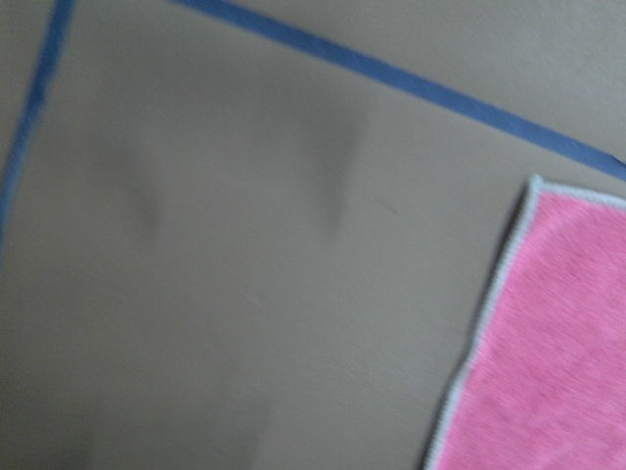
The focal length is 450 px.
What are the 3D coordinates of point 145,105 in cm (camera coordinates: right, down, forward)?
(-8.4, -6.6, 22.8)

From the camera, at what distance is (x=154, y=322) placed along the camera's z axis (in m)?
0.248

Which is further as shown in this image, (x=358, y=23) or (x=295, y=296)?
(x=295, y=296)

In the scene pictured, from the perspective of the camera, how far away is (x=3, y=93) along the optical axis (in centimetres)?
22.5

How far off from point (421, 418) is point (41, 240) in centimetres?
23.0

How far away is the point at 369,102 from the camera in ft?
0.766

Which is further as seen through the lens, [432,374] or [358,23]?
[432,374]

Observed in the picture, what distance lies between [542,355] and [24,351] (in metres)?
0.288

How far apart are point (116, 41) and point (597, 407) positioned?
1.085 ft

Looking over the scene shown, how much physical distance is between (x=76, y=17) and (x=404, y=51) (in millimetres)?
162

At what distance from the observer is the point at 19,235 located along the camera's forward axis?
0.776 ft

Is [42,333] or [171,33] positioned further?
[42,333]

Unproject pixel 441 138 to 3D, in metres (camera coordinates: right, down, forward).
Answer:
(0.067, -0.052, 0.238)

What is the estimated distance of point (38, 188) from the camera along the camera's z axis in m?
0.233

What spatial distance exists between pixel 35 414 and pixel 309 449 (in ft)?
0.511

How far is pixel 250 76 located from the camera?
0.228 meters

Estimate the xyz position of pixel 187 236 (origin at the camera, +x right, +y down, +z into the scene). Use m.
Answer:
(-0.067, -0.001, 0.241)

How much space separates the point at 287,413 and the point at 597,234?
20.0cm

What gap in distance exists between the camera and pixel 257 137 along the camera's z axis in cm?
23.4

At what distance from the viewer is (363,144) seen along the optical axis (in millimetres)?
237

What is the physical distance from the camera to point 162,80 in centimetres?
22.7
